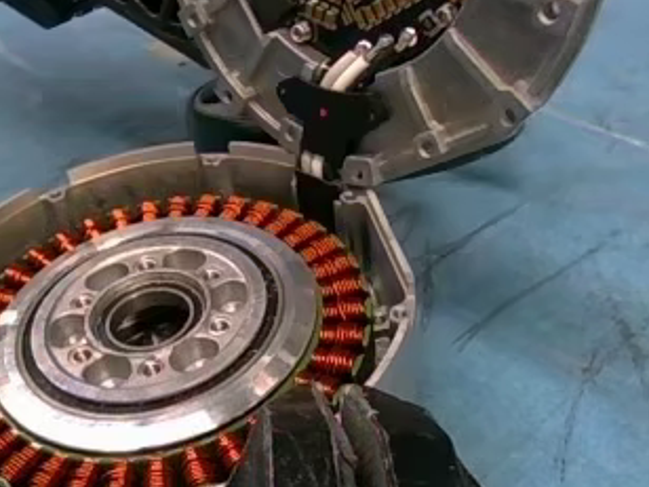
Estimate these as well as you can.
What's the camera's distance to pixel x=466, y=479, in centimetres? Tell me briefly.
Answer: I'd say 7.6 centimeters.
What's the camera's distance to pixel x=357, y=7, in centimetres? Tell me briefly.
Answer: I'd say 15.2 centimeters.
What's the camera's distance to pixel x=66, y=391, in centimetres? Tell me briefly.
Answer: I'd say 13.2 centimeters.
What's the camera's distance to pixel x=557, y=163, in centimetres? Tell me briefly.
Answer: I'd say 20.7 centimeters.
What's the camera's distance to pixel x=407, y=346, in centimetres? Tell me briefly.
Answer: I'd say 12.9 centimeters.
What's the camera's distance to pixel x=451, y=251, in centimetres? Tell me briefly.
Answer: I'd say 18.9 centimeters.
